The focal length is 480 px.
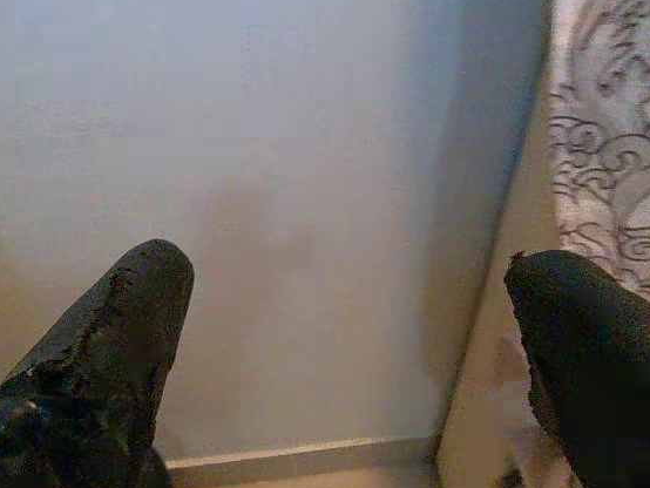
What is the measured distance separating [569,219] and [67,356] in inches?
11.34

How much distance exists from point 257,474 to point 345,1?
29.35 inches

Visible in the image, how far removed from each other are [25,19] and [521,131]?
39.9cm

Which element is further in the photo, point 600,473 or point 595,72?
point 595,72

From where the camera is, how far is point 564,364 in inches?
3.24

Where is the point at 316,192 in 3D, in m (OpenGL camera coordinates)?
(-0.009, 0.048, -0.450)

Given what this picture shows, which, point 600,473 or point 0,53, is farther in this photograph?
point 0,53

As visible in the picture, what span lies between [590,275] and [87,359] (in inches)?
3.24

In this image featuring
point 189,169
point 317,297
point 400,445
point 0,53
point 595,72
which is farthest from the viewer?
point 400,445

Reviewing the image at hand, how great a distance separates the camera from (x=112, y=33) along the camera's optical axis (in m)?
0.330

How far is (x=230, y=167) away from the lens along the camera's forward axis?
419 mm

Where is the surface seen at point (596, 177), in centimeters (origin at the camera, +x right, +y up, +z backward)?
(15.3, 3.7, -27.2)

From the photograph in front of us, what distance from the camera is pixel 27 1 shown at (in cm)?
30.9

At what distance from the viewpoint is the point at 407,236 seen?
502 mm

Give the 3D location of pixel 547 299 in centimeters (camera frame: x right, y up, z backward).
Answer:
(4.0, -1.0, -8.8)

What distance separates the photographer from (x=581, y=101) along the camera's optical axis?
0.263 meters

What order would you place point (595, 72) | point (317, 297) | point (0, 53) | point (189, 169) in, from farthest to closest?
point (317, 297) > point (189, 169) > point (0, 53) > point (595, 72)

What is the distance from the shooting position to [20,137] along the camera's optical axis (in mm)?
375

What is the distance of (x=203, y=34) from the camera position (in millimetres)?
339

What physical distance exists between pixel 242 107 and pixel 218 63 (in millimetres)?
39

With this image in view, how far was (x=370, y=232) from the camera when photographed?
493mm

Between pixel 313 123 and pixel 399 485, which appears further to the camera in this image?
pixel 399 485
